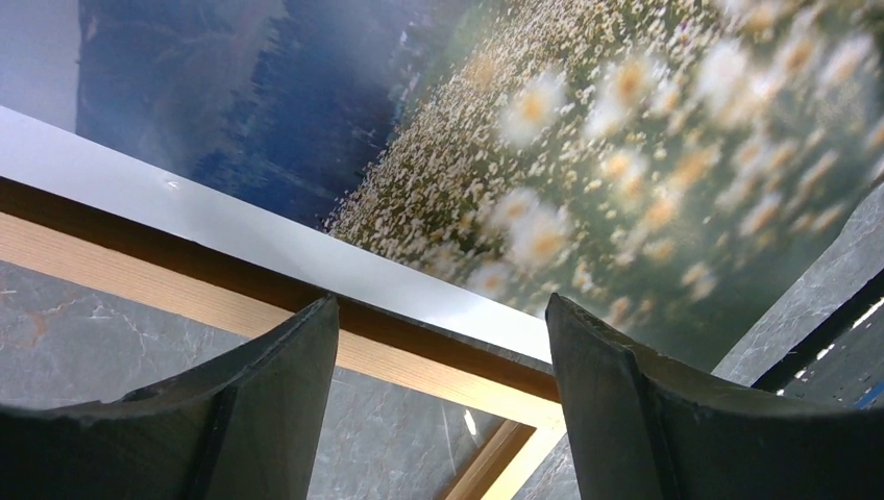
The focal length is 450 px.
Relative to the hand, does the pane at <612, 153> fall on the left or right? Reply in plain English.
To reach the pane at <612, 153>, the hand has to go right.
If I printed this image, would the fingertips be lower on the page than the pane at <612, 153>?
Yes.
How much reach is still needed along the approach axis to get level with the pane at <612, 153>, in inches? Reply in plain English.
Measured along the approach axis, the fingertips are short of the pane at <612, 153> by 1.7 in.
